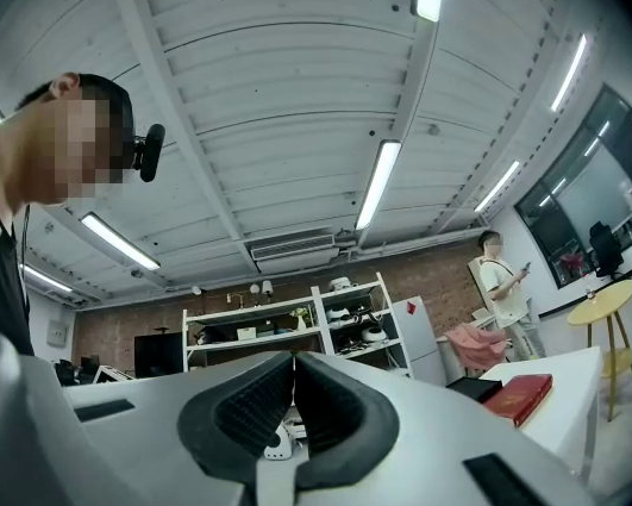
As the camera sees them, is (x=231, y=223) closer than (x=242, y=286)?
Yes

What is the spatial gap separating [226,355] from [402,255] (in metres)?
3.933

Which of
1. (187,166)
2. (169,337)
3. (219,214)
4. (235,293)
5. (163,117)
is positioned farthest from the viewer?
(235,293)

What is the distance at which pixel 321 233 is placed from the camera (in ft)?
9.911

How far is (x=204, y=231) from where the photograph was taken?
2298 mm

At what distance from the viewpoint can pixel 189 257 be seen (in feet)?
8.869

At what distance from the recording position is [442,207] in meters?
3.298

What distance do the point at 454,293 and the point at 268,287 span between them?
3.752 m

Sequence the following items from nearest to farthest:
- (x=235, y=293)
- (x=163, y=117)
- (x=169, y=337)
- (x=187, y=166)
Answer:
(x=163, y=117), (x=187, y=166), (x=169, y=337), (x=235, y=293)

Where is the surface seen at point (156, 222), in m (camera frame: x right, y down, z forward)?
(-2.072, -0.447, 1.840)

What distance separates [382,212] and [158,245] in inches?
145.62

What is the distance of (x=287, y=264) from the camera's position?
3.074 meters

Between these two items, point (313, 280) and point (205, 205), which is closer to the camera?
point (205, 205)

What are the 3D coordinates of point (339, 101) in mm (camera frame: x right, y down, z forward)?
(243, -1343, 1371)

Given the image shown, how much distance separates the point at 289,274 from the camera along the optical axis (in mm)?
3367

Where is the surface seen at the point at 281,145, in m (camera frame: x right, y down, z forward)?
(-0.314, -1.051, 1.614)

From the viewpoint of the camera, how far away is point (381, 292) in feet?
10.757

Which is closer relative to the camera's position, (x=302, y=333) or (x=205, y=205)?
(x=205, y=205)

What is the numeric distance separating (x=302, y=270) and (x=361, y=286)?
3.922 ft

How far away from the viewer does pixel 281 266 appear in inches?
120.15

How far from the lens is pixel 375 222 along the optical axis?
126.50 inches

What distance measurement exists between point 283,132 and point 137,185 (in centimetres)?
164.0

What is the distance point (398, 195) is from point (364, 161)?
101.2cm
